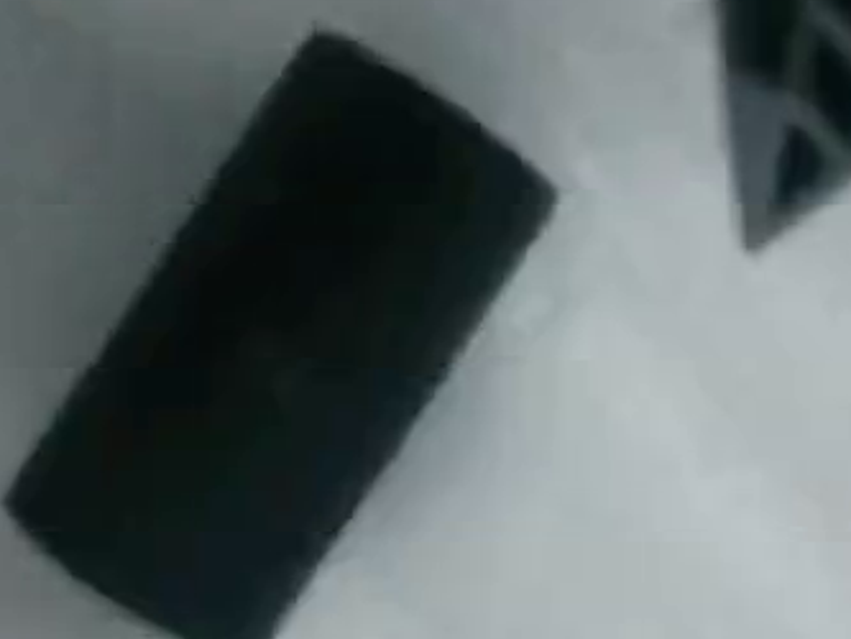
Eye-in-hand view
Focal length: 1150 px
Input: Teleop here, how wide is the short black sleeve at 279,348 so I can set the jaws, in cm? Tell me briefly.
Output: The span of the short black sleeve at 279,348 from edge to edge is 3.6cm.
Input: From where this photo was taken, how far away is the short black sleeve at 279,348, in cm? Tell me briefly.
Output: The short black sleeve at 279,348 is at a depth of 13.1cm.
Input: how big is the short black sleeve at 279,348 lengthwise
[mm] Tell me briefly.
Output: From one end to the other, the short black sleeve at 279,348 is roughly 68mm.
